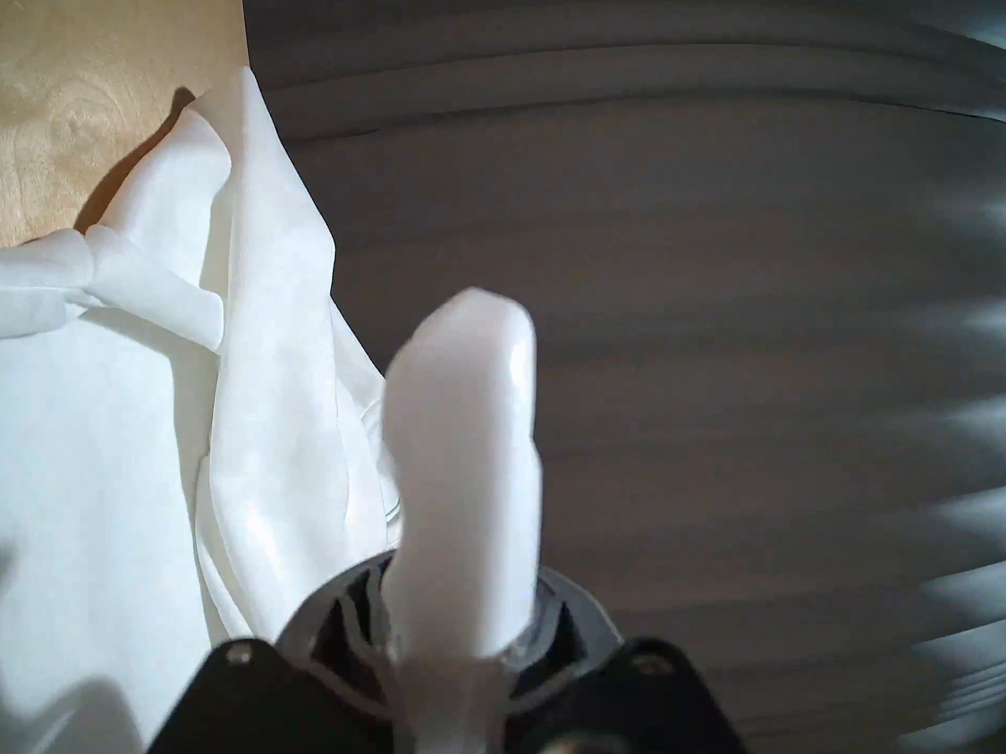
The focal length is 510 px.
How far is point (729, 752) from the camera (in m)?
0.061
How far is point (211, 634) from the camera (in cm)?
26.4
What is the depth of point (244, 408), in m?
0.257
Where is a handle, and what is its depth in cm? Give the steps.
Pixel: (467, 511)
Endpoints: (390, 562), (539, 567)
Apparent size = sqrt((539 - 390)**2 + (567 - 562)**2) = 149 px
Real size ~ 2.7 cm
Depth = focal length * real size / apparent size = 510 * 2.7 / 149 = 9.2 cm
